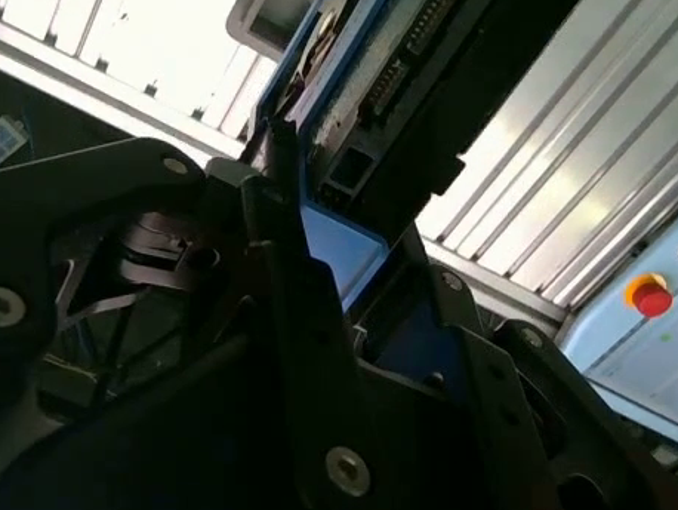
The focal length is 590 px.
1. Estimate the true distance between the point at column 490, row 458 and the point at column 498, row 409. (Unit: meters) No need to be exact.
0.01 m
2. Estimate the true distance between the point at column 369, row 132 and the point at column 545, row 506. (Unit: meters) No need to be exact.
0.07 m
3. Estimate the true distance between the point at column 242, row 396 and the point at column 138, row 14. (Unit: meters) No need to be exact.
0.40 m
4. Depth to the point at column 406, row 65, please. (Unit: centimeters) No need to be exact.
11 cm
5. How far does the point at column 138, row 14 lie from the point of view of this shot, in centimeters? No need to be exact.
40 cm
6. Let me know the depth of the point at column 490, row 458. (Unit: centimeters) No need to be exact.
8 cm
